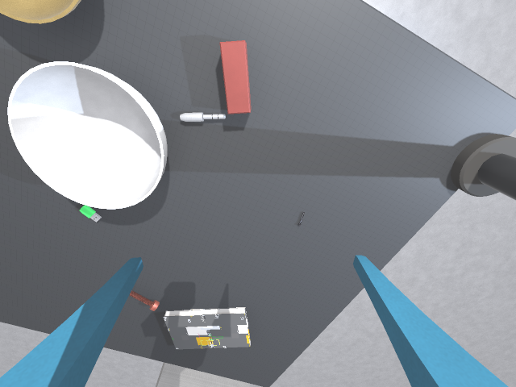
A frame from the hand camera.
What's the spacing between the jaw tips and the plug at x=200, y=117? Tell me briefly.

26.4 cm from the fingertips.

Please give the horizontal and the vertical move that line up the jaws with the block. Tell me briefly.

Translate 1.5 cm to the left and 5.6 cm up.

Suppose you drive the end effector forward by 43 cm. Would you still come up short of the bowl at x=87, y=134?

no

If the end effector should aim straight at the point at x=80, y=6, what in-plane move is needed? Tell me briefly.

Move 19.0 cm to the left and 12.5 cm up to align with the point at x=80, y=6.

